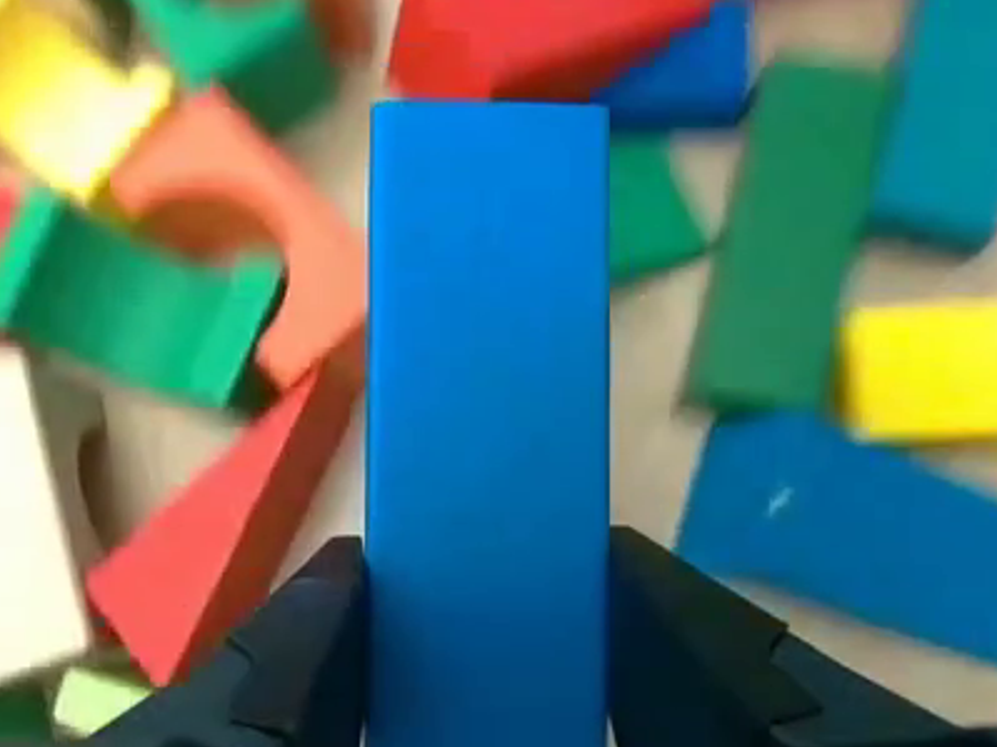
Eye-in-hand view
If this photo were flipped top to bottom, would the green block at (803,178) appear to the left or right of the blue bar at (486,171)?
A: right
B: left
A
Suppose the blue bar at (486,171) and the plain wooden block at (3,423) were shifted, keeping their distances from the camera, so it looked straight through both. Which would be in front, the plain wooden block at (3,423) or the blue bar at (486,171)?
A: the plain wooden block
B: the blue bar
B
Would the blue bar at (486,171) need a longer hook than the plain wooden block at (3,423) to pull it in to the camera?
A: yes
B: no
B
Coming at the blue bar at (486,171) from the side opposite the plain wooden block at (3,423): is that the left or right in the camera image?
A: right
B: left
A
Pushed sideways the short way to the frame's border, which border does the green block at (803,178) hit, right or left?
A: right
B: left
A
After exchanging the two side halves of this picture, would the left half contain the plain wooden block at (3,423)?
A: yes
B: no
B
